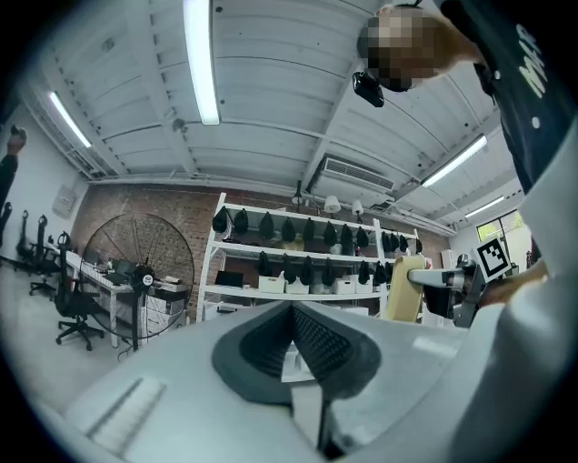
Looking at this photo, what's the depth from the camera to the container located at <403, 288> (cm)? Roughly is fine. 22cm
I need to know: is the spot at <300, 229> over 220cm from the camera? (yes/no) no
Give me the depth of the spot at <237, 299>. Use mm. 1414mm
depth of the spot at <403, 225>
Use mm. 2660mm
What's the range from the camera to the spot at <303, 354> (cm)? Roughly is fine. 8cm
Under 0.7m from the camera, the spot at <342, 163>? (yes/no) no
